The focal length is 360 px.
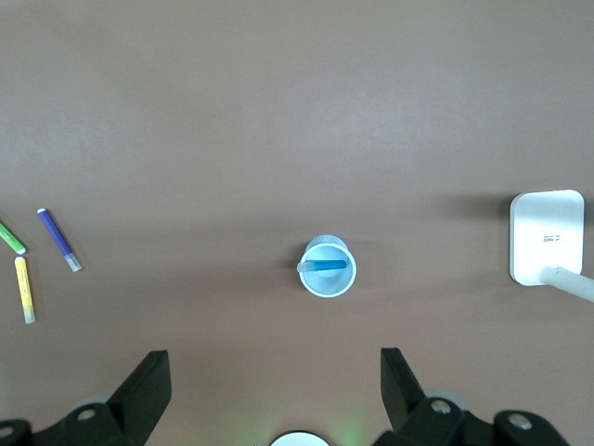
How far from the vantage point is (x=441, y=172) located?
24.99 inches

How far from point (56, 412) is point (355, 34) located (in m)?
0.945

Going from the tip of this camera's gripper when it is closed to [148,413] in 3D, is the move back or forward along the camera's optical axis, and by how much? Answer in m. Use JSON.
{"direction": "back", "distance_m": 0.037}

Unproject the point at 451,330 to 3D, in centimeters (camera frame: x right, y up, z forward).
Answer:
(29.0, -20.1, 68.0)

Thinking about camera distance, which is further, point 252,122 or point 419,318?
point 419,318

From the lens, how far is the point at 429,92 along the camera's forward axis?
0.614 meters

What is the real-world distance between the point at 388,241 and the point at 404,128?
0.660 ft

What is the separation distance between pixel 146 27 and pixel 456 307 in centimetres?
75.1

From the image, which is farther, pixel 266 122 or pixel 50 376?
pixel 50 376

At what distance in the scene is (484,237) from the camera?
2.131ft

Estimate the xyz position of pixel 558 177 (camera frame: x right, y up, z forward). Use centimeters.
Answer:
(45.7, 8.2, 62.7)

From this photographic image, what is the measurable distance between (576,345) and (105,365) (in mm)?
922

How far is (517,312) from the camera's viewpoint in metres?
0.669

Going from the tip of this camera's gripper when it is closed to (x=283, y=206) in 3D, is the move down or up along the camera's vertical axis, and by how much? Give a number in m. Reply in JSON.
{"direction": "up", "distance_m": 0.092}

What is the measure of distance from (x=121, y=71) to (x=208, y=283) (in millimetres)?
414

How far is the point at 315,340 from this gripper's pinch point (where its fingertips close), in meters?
0.557

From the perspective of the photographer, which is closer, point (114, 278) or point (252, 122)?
point (252, 122)

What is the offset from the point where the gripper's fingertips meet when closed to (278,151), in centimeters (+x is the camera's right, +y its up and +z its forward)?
(-2.5, 18.9, 47.7)

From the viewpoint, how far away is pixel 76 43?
0.626 meters

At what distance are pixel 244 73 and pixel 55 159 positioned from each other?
386mm

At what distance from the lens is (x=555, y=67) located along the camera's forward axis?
1.966 feet

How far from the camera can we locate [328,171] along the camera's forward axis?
0.643 metres

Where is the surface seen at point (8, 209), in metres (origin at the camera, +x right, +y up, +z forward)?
(-0.554, 0.028, 0.679)

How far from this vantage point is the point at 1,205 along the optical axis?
2.225 ft

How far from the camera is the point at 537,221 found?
622 millimetres
